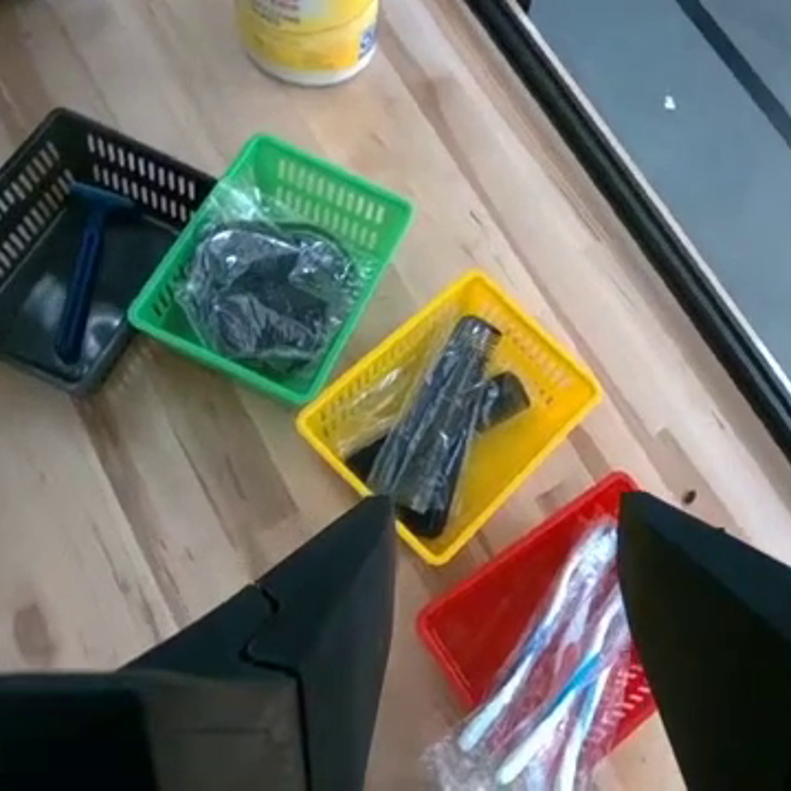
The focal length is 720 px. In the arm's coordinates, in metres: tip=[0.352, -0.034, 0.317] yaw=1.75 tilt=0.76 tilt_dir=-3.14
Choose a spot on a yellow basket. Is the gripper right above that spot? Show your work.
Yellow basket: pixel (515, 447)
Where the gripper would land: (374, 643)
Error right in the picture ≈ 0.085 m
Error up in the picture ≈ 0.120 m
Picture right, in the arm's axes = (cos(yaw), sin(yaw)) = (cos(1.75), sin(1.75)) = (-0.178, 0.984)
Picture up, in the arm's axes = (-sin(yaw), cos(yaw)) = (-0.984, -0.178)
Move = error right × picture right + error up × picture up = 0.085 × (-0.178, 0.984) + 0.120 × (-0.984, -0.178) = (-0.133, 0.062) m
Goal = tip + move = (0.352, -0.034) + (-0.133, 0.062) = (0.219, 0.028) m
Distance to move = √((-0.133)² + 0.062²) = 0.147 m
Lined up (within 0.02 m)? 0.147 ≥ 0.02, so no
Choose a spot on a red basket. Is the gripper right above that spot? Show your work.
Red basket: pixel (471, 625)
Where the gripper would land: (374, 643)
Error right in the picture ≈ 0.055 m
Error up in the picture ≈ 0.010 m
Picture right, in the arm's axes = (cos(yaw), sin(yaw)) = (cos(1.75), sin(1.75)) = (-0.178, 0.984)
Picture up, in the arm's axes = (-sin(yaw), cos(yaw)) = (-0.984, -0.178)
Move = error right × picture right + error up × picture up = 0.055 × (-0.178, 0.984) + 0.010 × (-0.984, -0.178) = (-0.020, 0.052) m
Goal = tip + move = (0.352, -0.034) + (-0.020, 0.052) = (0.332, 0.018) m
Distance to move = √((-0.020)² + 0.052²) = 0.056 m
Lined up (within 0.02 m)? 0.056 ≥ 0.02, so no
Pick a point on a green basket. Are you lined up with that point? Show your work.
Green basket: pixel (363, 216)
Where the gripper would land: (374, 643)
Error right in the picture ≈ -0.020 m
Error up in the picture ≈ 0.264 m
Picture right, in the arm's axes = (cos(yaw), sin(yaw)) = (cos(1.75), sin(1.75)) = (-0.178, 0.984)
Picture up, in the arm's axes = (-sin(yaw), cos(yaw)) = (-0.984, -0.178)
Move = error right × picture right + error up × picture up = -0.020 × (-0.178, 0.984) + 0.264 × (-0.984, -0.178) = (-0.256, -0.067) m
Goal = tip + move = (0.352, -0.034) + (-0.256, -0.067) = (0.096, -0.101) m
Distance to move = √((-0.256)² + (-0.067)²) = 0.265 m
Lined up (within 0.02 m)? 0.265 ≥ 0.02, so no
